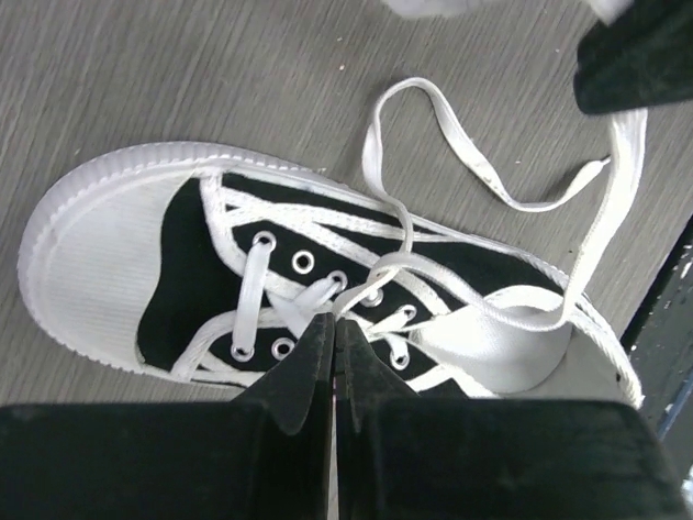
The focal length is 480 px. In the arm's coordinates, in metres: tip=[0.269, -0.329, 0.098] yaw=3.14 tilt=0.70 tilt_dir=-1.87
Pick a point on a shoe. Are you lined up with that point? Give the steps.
Shoe: at (196, 242)
Spot straight below the gripper: (314, 301)
Gap right in the picture ~ -0.041 m
Gap up in the picture ~ 0.021 m
Picture right, in the arm's axes = (cos(yaw), sin(yaw)) = (cos(3.14), sin(3.14)) = (-1.000, 0.002)
Picture up, in the arm's axes = (-sin(yaw), cos(yaw)) = (-0.002, -1.000)
Move = gap right * picture right + gap up * picture up = -0.041 * (-1.000, 0.002) + 0.021 * (-0.002, -1.000) = (0.041, -0.021) m
Goal = tip + move = (0.269, -0.329) + (0.041, -0.021) = (0.310, -0.350) m
Distance to move = sqrt(0.041**2 + (-0.021)**2) = 0.046 m
Lined up (within 0.02 m)? 0.046 >= 0.02, so no
